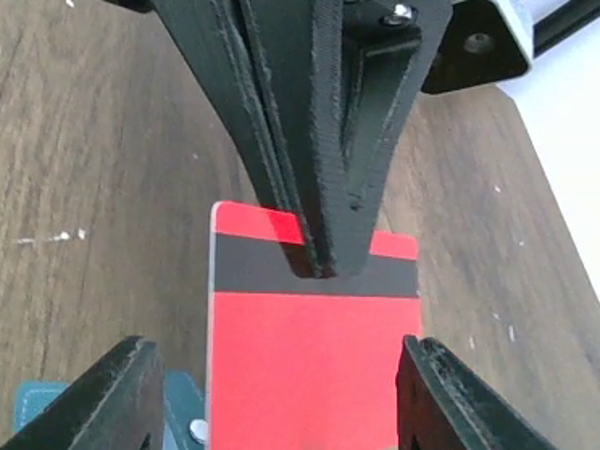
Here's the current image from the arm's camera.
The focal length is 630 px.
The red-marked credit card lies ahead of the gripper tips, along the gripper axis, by 3.1 cm.
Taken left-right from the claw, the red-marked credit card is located 0.5 cm to the right.
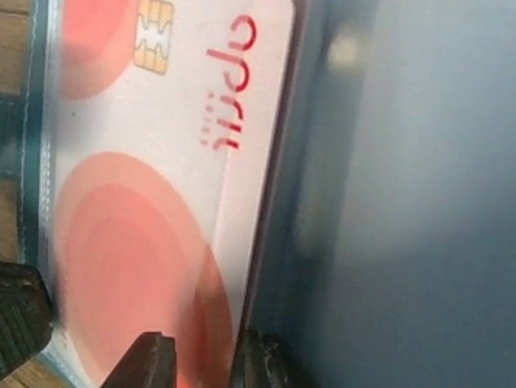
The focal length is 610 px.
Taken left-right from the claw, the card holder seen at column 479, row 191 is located 3.1 cm to the right.
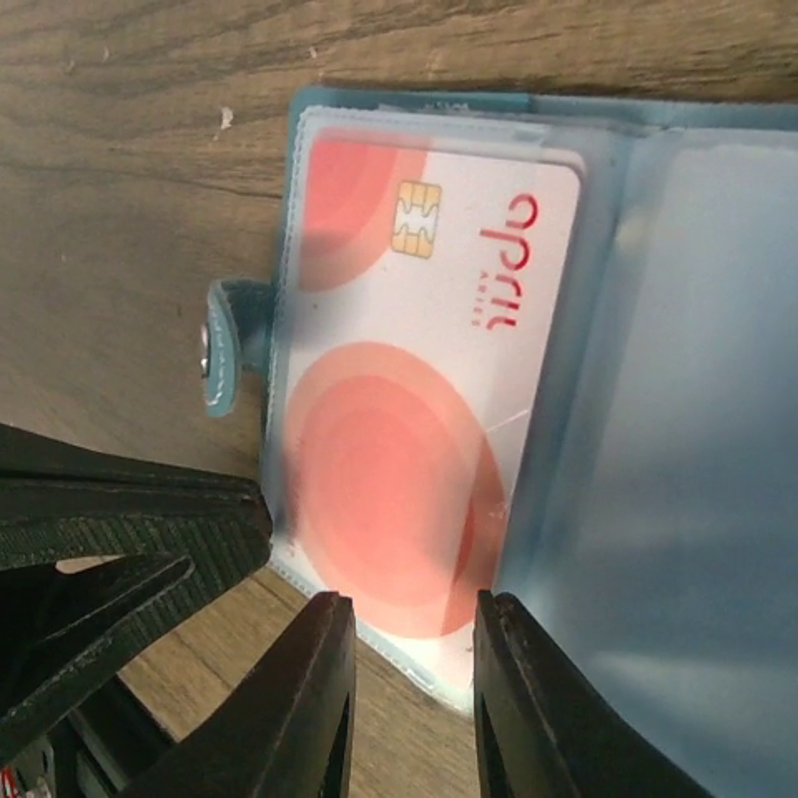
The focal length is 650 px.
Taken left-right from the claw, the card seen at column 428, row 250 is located 0.2 cm to the right.
